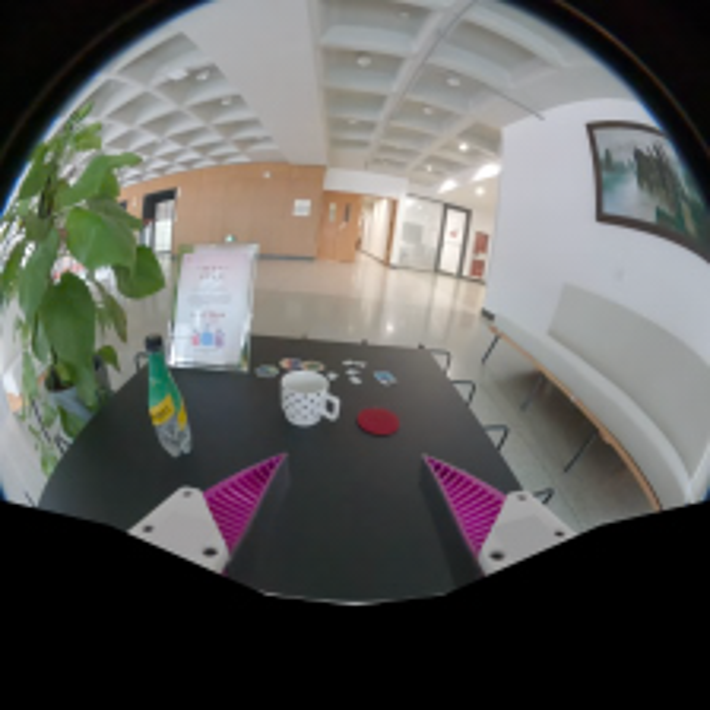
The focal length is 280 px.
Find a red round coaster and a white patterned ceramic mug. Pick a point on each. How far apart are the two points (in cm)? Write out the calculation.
Red round coaster: at (381, 423), depth ≈ 56.3 cm
White patterned ceramic mug: at (305, 397), depth ≈ 48.9 cm
Difference in the image plane ≈ 15.8 cm
Depth difference = 56.3 - 48.9 = 7.4 cm
Distance = √(difference in the image plane² + depth difference²) = √(15.8² + 7.4²) = 17.4 cm
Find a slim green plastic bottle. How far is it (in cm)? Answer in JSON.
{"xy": [166, 404], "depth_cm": 33.4}
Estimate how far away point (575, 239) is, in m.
1.693
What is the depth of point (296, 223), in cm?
671.9
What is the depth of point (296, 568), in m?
0.253
